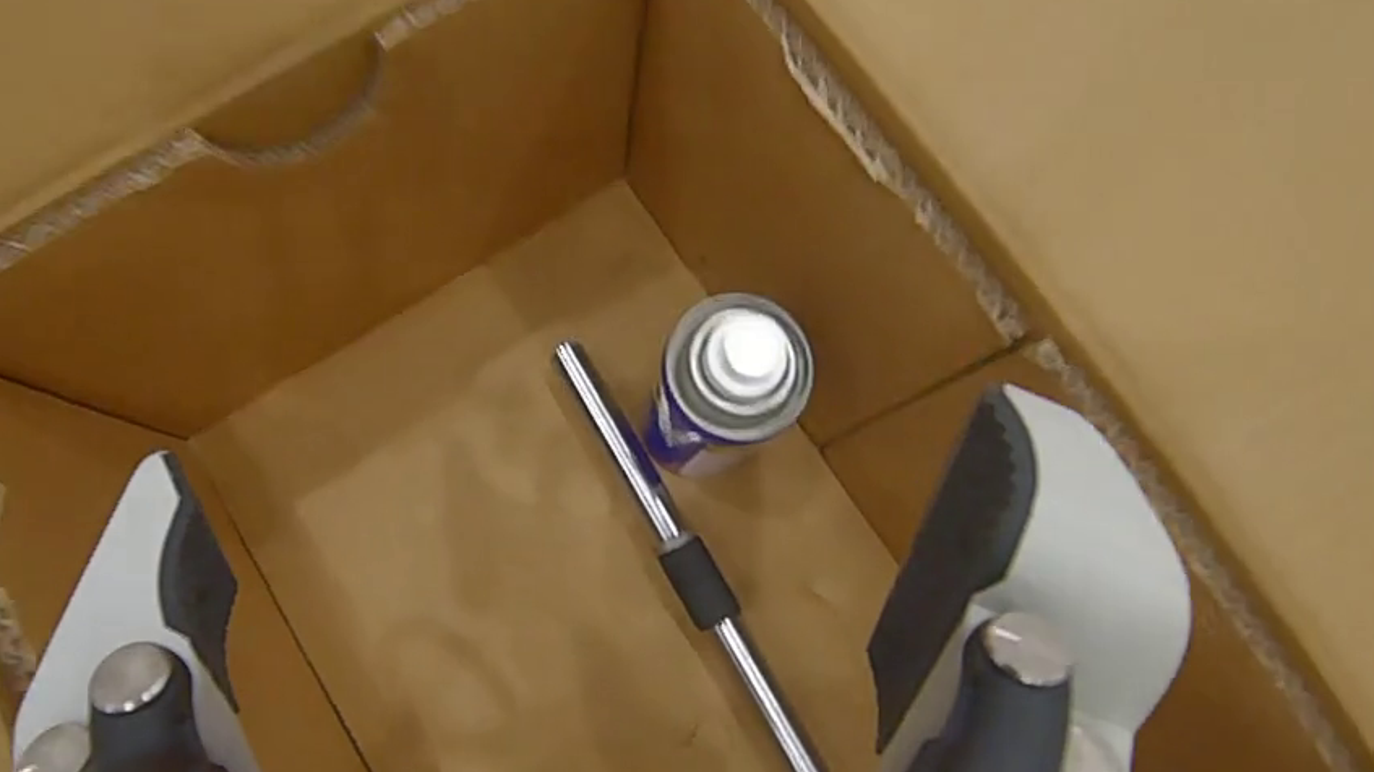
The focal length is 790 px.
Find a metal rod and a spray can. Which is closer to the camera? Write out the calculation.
Metal rod: pixel (573, 364), depth ≈ 31.2 cm
Spray can: pixel (738, 364), depth ≈ 21.7 cm
Depths: 21.7 < 31.2
Closer to the camera: spray can
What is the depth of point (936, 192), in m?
0.184
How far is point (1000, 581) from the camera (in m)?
0.080
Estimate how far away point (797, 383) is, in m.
0.223
